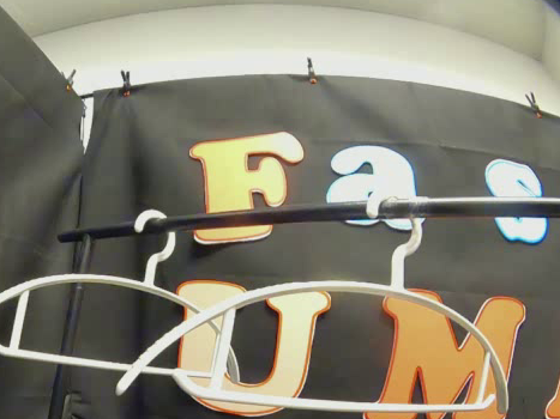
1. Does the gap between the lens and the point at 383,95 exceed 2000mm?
Nope.
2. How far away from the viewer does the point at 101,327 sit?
Roughly 76.9cm.
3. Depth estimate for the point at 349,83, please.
Roughly 105.4cm.
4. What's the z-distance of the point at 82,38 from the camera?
Roughly 165.5cm.
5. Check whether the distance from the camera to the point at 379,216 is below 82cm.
Yep.
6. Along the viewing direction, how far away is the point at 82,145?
Roughly 98.8cm.
